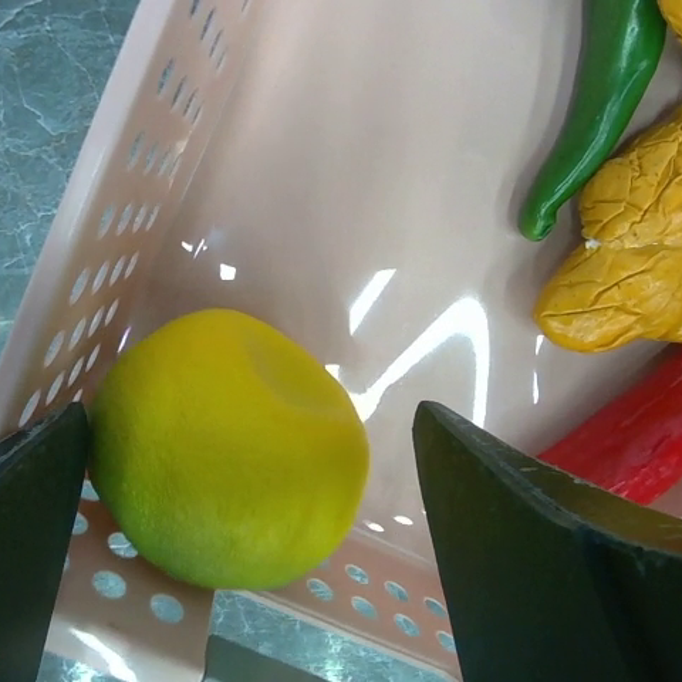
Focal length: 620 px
Operator: If you push the green chili at (573,166) sideways from its right side, as seen from the camera, does it move toward the gripper or away from the gripper?
Robot: Toward the gripper.
Operator: With respect to the green chili at (573,166), does a leftward slide of the gripper in the camera image move it toward it or away from it?
Robot: Away from it.
Operator: If you index the photo as a matrix with rows counted from the top, does the green chili at (573,166) sit in an earlier row than the red chili at (657,432)?
Robot: Yes.
Operator: Which vertical edge of the picture, right or left, is furthest from the red chili at (657,432)?
Robot: Left.
